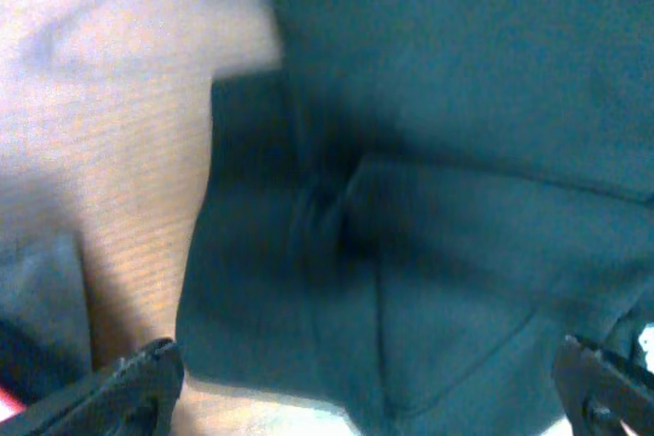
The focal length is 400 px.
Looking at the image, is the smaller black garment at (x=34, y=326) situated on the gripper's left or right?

Left

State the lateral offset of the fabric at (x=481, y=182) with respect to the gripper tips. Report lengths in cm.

Right 6.2 cm

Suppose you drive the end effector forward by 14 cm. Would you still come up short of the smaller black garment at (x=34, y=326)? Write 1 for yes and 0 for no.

0

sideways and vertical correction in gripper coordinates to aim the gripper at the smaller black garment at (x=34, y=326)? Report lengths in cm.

Left 14.9 cm, then down 4.7 cm

